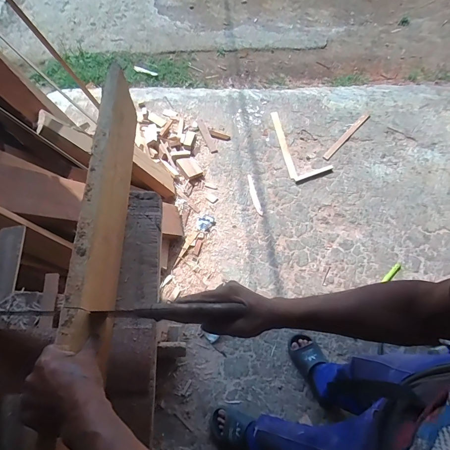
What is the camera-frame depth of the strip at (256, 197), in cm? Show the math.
Edges: (248, 174), (260, 216)
Physical size parallel to the image plane ≈ 22.5 cm
Size in pixels = √((260 − 248)² + (216 − 174)²) = 44 px
Focal length ≈ 300 px
Distance from the camera = focal length × physical size / size in pixels = 300 × 22.5 / 44 = 153.4 cm
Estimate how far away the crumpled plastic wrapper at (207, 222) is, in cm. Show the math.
Edges: (196, 223), (215, 223)
Physical size parallel to the image plane ≈ 9.4 cm
Size in pixels = 215 − 196 = 19 px
Distance from the camera = focal length × physical size / size in pixels = 300 × 9.4 / 19 = 148.4 cm
